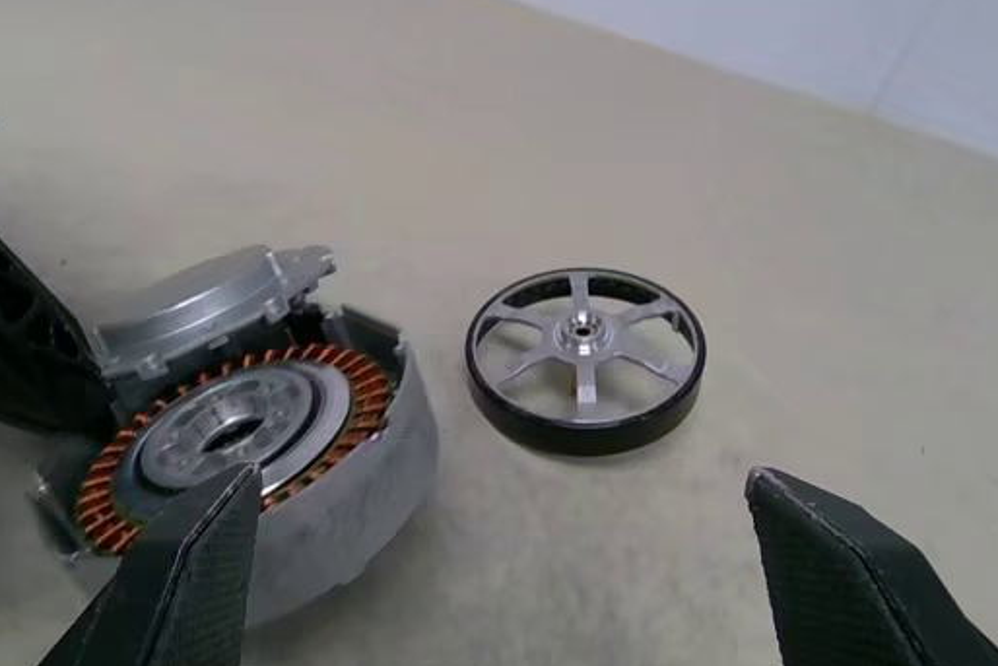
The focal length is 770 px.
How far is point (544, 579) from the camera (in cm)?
21.9
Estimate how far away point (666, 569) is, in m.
0.229
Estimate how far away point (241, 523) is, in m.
0.094
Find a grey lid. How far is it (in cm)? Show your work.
Pixel: (197, 307)
Edge pixels: (97, 357), (329, 249)
Size in pixels = sqrt((329 - 97)**2 + (357 - 249)**2) = 256 px
Actual size ~ 6.7 cm
Depth = focal length * actual size / size in pixels = 770 * 6.7 / 256 = 20.2 cm
